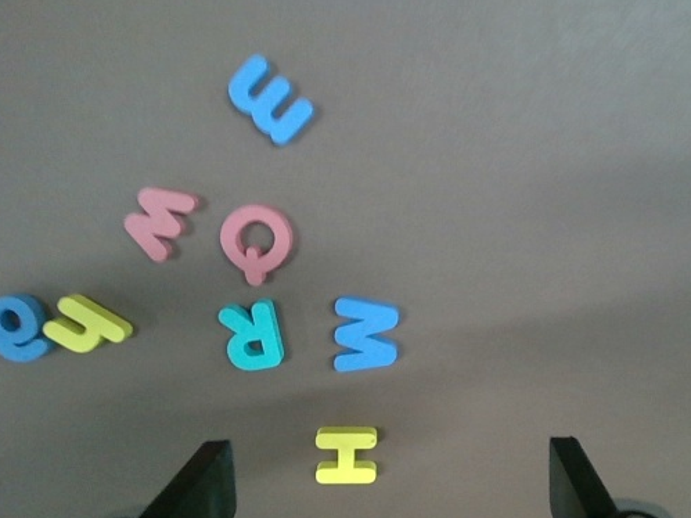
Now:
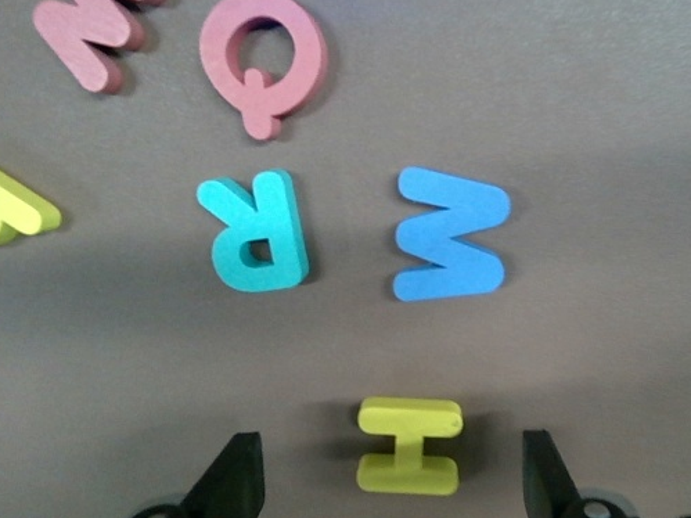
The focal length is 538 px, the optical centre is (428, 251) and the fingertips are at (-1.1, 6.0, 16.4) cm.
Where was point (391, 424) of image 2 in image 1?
[335, 443]
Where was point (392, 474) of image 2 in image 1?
[337, 472]
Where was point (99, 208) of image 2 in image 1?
[156, 324]
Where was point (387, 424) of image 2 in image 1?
[333, 442]
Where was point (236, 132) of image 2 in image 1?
[240, 279]
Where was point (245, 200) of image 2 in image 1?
[247, 318]
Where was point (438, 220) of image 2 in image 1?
[358, 327]
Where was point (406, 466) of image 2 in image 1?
[345, 467]
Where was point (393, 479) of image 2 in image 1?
[338, 475]
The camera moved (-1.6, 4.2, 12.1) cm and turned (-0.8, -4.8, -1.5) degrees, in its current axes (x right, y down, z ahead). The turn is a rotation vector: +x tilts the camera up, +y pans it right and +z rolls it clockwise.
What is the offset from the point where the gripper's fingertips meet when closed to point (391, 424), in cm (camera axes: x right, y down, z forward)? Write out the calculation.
In image 1: (335, 443)
Lens distortion: small
Corrected for the turn = (335, 443) rotated by (0.8, 4.8, 1.5) degrees = (376, 431)
Shift in x = 376 - 391 = -15 px
Pixels from centre = 376 - 428 = -52 px
Depth = (focal length × move right - pixels from centre × move ahead) / shift = (538 × (-1.6) - (-52) × 12.1) / (-15) = (-860.8 - (-629.2)) / (-15) = -231.6 / (-15) = 15.4 cm
Right of the camera = (x - centre x) × depth / focal length = (391 - 428) × 15.4 / 538 = -1.1 cm
Down from the camera = (y - centre y) × depth / focal length = (424 - 251) × 15.4 / 538 = 5.0 cm
Offset = (right, down, depth) - fingertips = (-1.1, 5.0, 15.4) - (-1.1, 6.0, 16.4) = (0.0, -1.0, -1.0) cm
If I closed now, would that point be between the fingertips? maybe
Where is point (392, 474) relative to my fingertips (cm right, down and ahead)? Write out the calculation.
In image 1: (337, 472)
Lens distortion: small, but the point shifts too little to triangulate reliably
Estimated depth ≈ 16.6 cm
Right of the camera = (x - centre x) × depth / focal length = (392 - 428) × 16.6 / 538 = -1.1 cm
Down from the camera = (y - centre y) × depth / focal length = (474 - 251) × 16.6 / 538 = 6.9 cm
Offset = (right, down, depth) - fingertips = (-1.1, 6.9, 16.6) - (-1.1, 6.0, 16.4) = (0.0, 0.9, 0.2) cm
If I closed now, would that point be between the fingertips? yes
